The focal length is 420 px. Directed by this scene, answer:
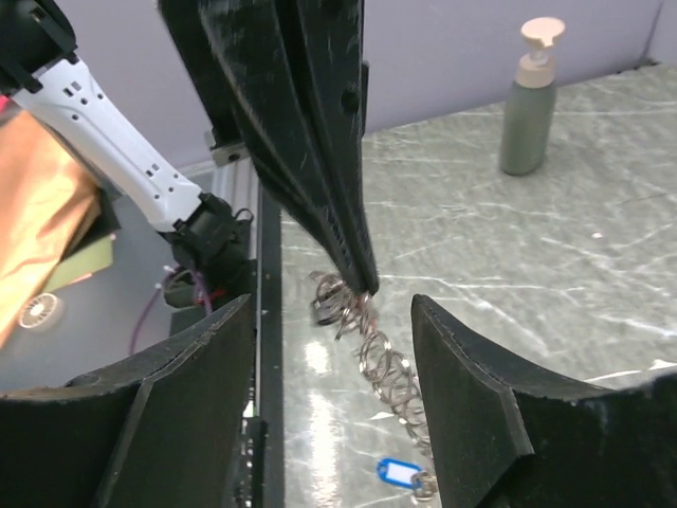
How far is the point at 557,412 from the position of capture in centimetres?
4.5

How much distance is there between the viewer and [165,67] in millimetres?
670

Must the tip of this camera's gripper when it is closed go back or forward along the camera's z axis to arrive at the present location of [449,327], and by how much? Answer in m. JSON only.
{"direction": "back", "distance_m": 0.041}

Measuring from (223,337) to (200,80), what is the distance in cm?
9.9

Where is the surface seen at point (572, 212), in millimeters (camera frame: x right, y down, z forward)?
(314, -55, 574)

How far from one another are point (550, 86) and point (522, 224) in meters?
0.183

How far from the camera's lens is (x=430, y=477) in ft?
1.369

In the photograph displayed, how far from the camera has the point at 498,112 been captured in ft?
2.400

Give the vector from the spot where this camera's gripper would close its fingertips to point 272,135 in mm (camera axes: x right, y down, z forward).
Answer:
(-21, -60, 0)

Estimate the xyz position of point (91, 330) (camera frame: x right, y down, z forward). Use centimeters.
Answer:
(-38.5, 11.9, 62.3)

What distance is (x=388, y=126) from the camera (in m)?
0.800

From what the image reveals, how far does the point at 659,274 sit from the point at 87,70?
0.675m

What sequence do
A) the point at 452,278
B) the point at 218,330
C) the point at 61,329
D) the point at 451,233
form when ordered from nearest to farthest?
the point at 218,330, the point at 452,278, the point at 451,233, the point at 61,329

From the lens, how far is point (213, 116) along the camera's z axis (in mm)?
185

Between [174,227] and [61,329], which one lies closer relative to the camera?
[174,227]

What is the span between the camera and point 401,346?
20.07 inches

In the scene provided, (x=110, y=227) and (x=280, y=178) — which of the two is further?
(x=110, y=227)

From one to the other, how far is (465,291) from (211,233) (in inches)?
13.13

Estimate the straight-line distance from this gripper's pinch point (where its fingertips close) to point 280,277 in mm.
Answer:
474

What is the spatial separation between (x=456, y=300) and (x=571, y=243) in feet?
0.566

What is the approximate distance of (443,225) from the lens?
60.6cm

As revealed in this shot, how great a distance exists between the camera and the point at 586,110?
2.261 feet

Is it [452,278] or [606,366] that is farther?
[452,278]

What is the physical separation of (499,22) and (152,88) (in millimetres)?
585

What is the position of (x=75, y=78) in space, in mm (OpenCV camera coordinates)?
(-264, -169, 401)

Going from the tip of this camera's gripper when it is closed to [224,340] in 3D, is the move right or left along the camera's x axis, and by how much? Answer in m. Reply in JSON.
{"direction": "left", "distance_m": 0.027}

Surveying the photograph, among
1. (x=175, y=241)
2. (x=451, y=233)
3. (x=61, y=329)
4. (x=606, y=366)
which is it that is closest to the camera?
(x=606, y=366)
